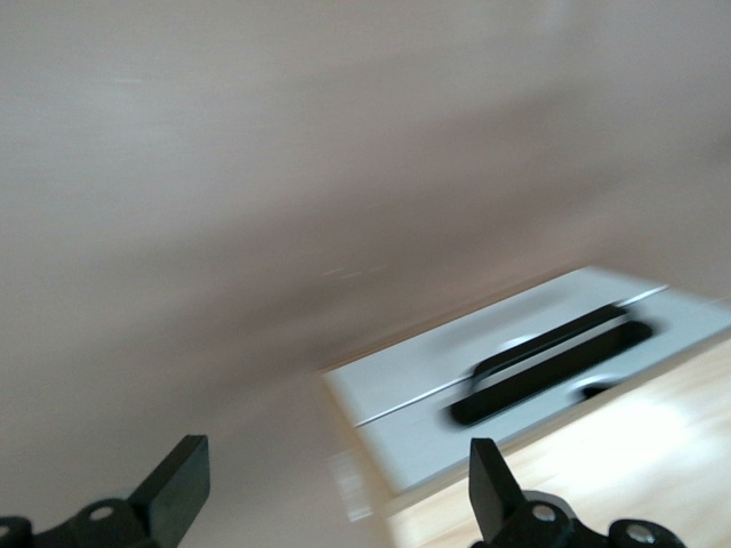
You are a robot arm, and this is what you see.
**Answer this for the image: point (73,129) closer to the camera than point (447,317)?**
yes

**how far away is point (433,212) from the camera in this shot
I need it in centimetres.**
around 45.0cm

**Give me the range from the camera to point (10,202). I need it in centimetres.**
around 32.5cm

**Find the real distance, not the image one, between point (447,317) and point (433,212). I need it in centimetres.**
around 11.8cm

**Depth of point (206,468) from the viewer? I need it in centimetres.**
around 14.9cm

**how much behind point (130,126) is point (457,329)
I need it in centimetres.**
around 12.7cm

